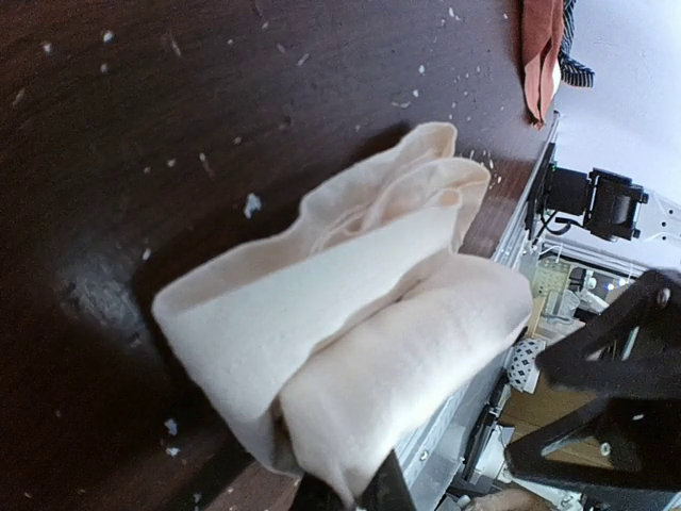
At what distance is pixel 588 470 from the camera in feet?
0.311

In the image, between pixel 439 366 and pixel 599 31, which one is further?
pixel 599 31

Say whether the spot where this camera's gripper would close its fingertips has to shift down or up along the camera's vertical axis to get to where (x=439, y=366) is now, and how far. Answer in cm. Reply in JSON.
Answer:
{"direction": "up", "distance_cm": 2.8}

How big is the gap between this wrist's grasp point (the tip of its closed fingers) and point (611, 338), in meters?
0.092

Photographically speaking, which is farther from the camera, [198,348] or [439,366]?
[439,366]

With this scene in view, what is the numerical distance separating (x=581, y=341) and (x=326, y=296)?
0.082 metres

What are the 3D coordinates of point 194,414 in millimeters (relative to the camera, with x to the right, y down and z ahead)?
(-35, 33, 70)

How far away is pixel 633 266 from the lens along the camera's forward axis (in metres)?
0.606

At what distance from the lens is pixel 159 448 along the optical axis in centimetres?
6.3

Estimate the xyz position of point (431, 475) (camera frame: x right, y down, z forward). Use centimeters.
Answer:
(8.9, 22.9, 34.1)

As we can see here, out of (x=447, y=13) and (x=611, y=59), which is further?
(x=611, y=59)

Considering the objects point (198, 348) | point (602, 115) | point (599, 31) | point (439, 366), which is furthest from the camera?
point (602, 115)

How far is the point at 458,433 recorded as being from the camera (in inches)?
15.58

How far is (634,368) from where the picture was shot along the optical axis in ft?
0.267

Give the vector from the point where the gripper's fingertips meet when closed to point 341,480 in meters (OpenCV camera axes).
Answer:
(-0.003, -0.009, -0.030)

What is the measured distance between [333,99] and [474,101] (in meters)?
0.113

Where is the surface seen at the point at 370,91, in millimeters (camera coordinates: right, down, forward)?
(6, -49, 92)

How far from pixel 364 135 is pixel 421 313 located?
0.050m

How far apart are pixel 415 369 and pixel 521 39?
28.0 centimetres

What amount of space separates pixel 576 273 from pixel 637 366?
836 millimetres

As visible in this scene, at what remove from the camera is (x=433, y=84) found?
0.395ft

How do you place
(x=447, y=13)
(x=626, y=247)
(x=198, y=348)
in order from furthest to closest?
(x=626, y=247) → (x=447, y=13) → (x=198, y=348)

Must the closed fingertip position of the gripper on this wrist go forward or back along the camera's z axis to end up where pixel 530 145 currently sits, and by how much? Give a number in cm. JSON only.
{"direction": "forward", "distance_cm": 23.8}

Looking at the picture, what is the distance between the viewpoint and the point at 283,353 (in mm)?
67

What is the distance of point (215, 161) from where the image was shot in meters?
0.060

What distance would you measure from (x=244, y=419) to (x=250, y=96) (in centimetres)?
6.4

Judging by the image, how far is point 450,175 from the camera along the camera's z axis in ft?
0.357
